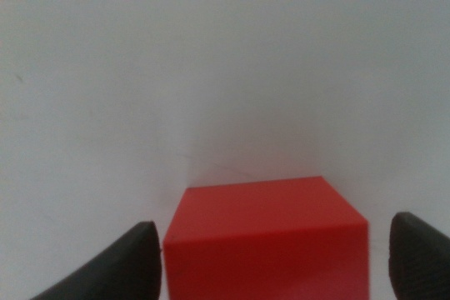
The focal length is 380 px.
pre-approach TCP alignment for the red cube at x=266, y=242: left: 4 mm, then up: 14 mm
